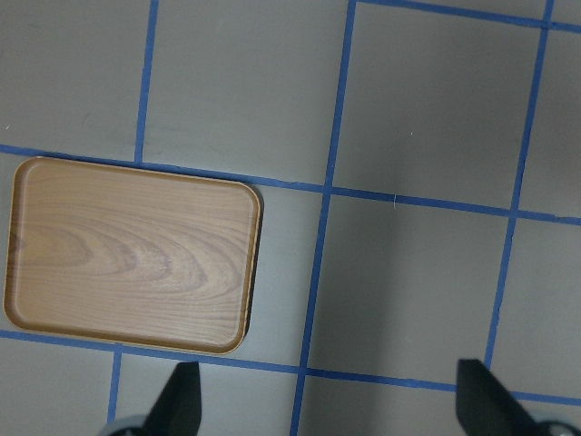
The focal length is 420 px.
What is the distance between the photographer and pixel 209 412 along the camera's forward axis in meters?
0.556

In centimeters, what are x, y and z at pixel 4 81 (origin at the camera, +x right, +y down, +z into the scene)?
(-36.4, -17.0, 52.3)

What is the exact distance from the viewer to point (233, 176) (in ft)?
1.754

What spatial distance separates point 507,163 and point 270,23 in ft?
1.148

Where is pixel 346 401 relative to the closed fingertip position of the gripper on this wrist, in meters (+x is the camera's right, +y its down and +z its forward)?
(0.057, 0.185, 0.396)

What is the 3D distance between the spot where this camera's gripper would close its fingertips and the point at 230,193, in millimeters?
395

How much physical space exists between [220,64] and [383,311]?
0.377m

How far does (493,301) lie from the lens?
1.801 ft

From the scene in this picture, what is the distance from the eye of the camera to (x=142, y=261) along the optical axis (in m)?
0.538

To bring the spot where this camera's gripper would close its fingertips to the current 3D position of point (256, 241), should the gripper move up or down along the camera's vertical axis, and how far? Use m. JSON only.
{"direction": "up", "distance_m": 0.028}

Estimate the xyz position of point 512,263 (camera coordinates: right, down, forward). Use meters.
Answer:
(0.284, 0.061, 0.546)

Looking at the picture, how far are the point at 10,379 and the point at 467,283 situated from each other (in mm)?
612

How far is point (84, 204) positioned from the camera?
0.533 metres

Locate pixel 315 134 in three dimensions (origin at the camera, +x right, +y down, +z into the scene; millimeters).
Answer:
(27, -104, 532)

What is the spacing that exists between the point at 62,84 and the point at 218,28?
207 millimetres

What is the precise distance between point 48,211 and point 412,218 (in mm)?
464

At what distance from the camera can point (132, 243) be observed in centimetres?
53.7

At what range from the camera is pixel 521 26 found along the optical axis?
1.725ft

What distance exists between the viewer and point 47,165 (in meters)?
0.529

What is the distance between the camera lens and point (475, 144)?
0.535 metres

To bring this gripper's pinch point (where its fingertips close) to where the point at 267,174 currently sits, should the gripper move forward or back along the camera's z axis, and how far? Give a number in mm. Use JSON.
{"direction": "forward", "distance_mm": 374}
